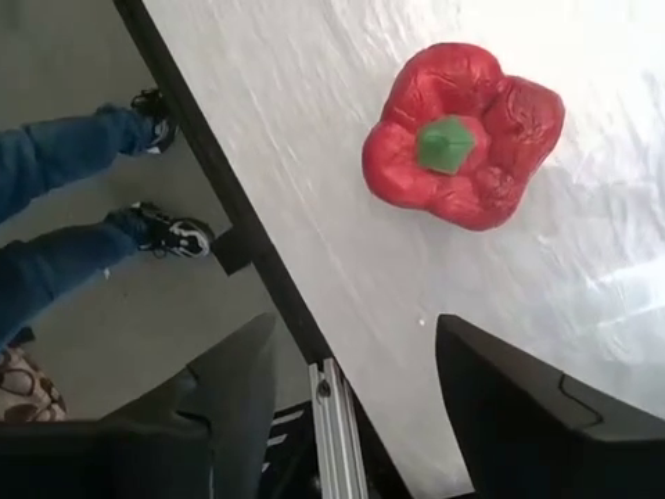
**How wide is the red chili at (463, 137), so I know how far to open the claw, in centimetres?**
6.0 cm

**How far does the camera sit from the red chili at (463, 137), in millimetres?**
162 mm

